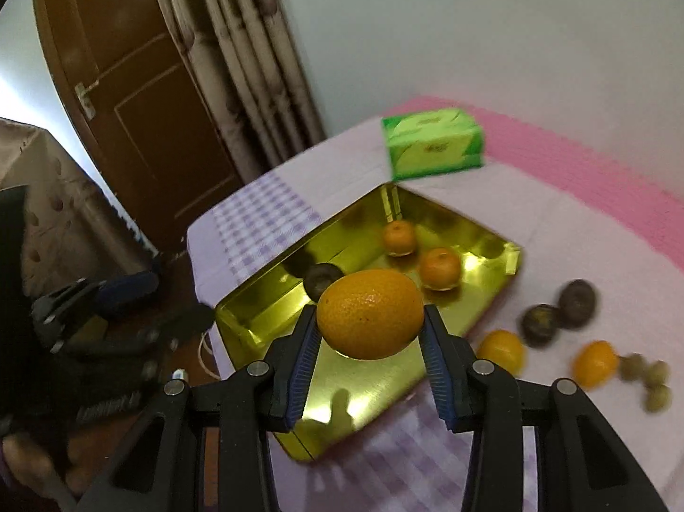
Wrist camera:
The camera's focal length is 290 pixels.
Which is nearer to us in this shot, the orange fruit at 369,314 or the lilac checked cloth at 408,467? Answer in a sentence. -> Of the orange fruit at 369,314 and the lilac checked cloth at 408,467, the shallower in depth is the orange fruit.
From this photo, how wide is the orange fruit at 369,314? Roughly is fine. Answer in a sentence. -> The width across the orange fruit at 369,314 works out to 4 cm.
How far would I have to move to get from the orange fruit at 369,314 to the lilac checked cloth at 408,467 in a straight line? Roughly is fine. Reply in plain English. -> Straight-line distance, the orange fruit at 369,314 to the lilac checked cloth at 408,467: 15 cm.
